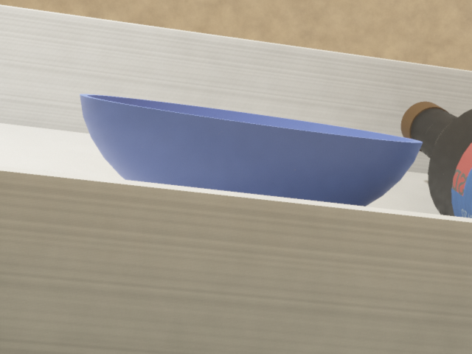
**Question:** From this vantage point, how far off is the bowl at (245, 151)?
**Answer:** 42.2 centimetres

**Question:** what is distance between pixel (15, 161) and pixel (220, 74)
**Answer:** 16.4 centimetres

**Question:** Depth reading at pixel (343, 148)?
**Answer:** 42.9 centimetres

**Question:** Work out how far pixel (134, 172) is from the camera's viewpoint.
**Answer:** 45.2 centimetres

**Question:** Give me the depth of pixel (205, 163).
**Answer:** 42.8 centimetres

